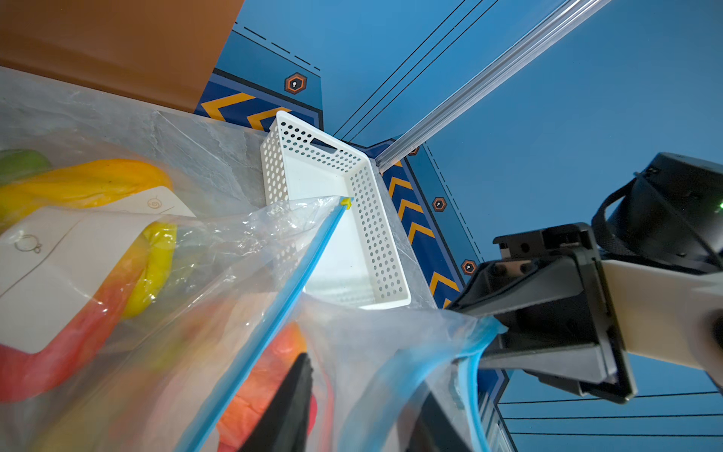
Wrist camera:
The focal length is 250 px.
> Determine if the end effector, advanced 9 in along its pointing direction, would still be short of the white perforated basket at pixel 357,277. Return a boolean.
True
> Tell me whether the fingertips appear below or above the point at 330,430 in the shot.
Above
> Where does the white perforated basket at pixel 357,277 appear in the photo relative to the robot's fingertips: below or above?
Above
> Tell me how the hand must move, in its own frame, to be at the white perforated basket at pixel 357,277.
Right 0.3 in, then down 9.9 in, then forward 14.4 in
